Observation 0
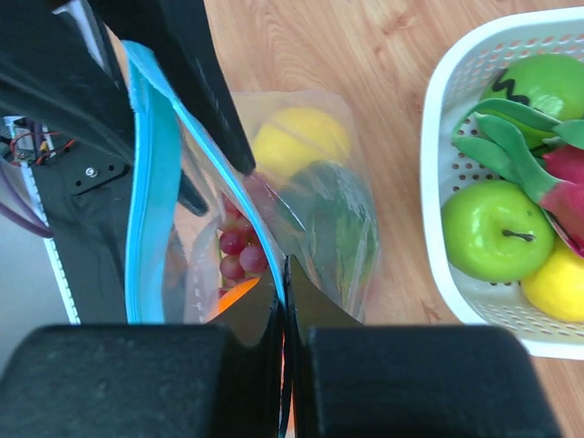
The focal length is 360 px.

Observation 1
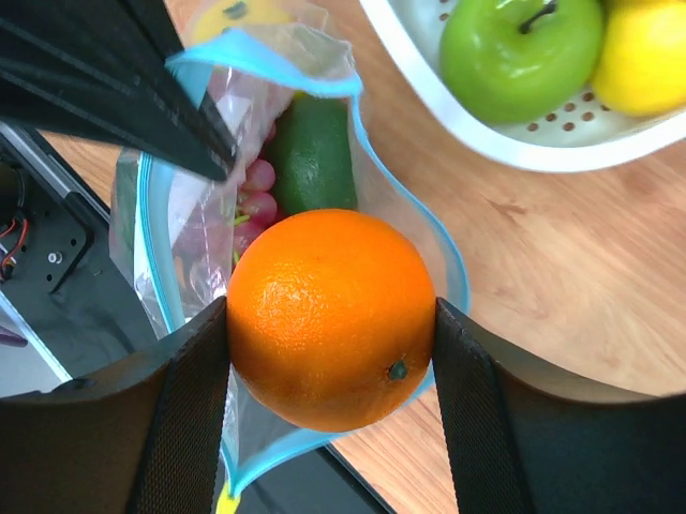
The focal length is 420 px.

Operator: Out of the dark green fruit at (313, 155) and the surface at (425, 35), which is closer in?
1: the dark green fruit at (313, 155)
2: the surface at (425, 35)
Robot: 1: the dark green fruit at (313, 155)
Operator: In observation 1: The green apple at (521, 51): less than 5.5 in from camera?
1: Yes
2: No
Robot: 2: No
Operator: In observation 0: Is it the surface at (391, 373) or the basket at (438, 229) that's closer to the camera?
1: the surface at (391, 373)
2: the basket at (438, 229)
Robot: 1: the surface at (391, 373)
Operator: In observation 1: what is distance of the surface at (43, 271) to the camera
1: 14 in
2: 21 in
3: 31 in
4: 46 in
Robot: 1: 14 in
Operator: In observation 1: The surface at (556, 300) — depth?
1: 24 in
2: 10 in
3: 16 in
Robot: 2: 10 in
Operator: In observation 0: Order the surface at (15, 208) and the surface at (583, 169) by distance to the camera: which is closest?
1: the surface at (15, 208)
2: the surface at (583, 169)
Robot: 2: the surface at (583, 169)
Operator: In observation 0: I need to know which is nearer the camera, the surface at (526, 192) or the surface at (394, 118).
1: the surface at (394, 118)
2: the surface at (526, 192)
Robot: 2: the surface at (526, 192)
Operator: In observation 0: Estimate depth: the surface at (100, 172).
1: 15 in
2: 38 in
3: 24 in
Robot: 1: 15 in
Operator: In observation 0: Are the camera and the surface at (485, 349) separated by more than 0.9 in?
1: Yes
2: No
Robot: 1: Yes
